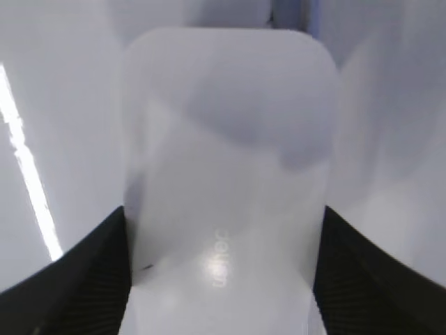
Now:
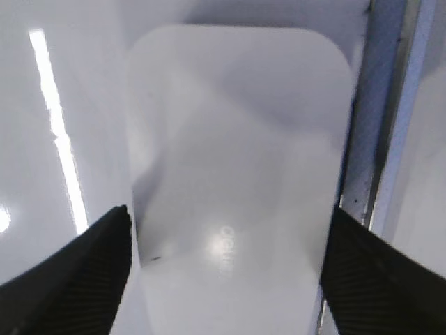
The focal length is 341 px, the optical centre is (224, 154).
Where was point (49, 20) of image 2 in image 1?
out of view
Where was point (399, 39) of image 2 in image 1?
hidden
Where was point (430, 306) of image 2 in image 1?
on the gripper
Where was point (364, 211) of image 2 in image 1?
hidden
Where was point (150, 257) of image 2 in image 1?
moved
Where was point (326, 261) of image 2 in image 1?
on the gripper
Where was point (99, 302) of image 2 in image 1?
on the gripper
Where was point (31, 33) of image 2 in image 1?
out of view
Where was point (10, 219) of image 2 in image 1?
out of view
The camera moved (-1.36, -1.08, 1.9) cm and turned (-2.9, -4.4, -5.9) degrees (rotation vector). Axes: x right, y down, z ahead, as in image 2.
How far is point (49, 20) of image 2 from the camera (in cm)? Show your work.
In image 1: out of view, so can't triangulate
Depth ≈ 12.2 cm
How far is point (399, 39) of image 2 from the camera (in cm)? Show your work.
In image 1: hidden, so can't triangulate
Depth ≈ 11.0 cm
